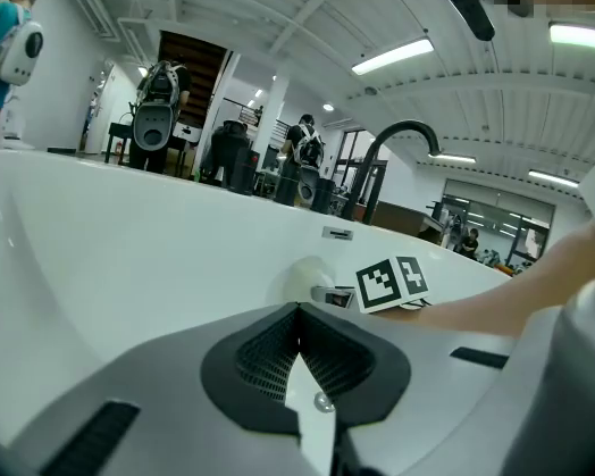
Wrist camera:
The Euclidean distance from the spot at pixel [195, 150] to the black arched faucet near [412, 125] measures 2.896 m.
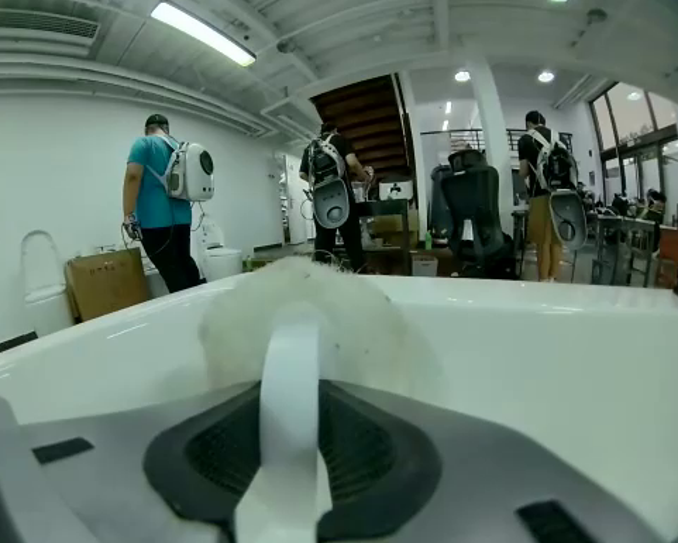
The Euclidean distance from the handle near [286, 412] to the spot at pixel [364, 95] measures 3.788 m.
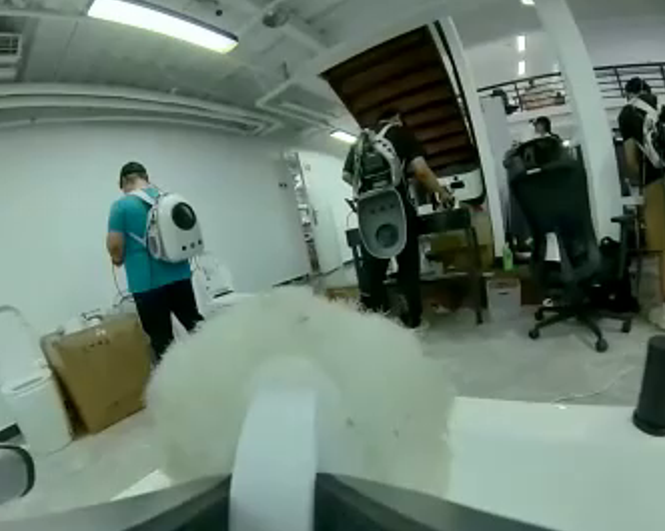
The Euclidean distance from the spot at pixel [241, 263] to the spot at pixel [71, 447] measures 2.623 m.
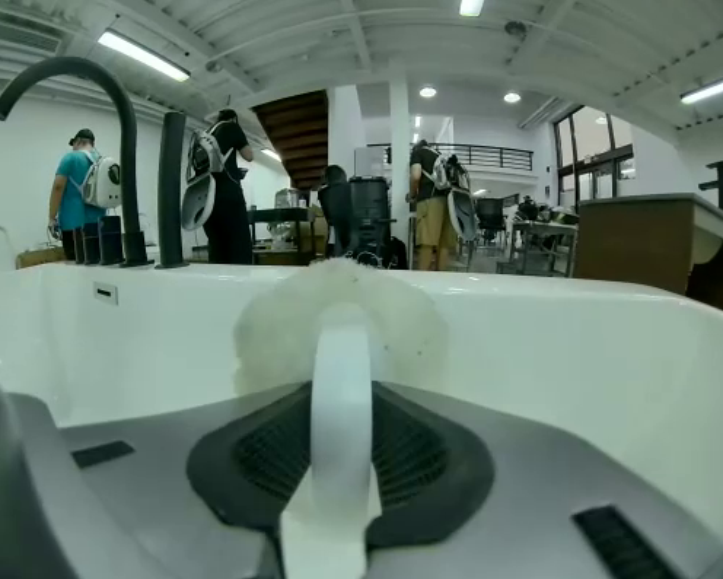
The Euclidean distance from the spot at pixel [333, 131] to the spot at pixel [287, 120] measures 1.138 m.
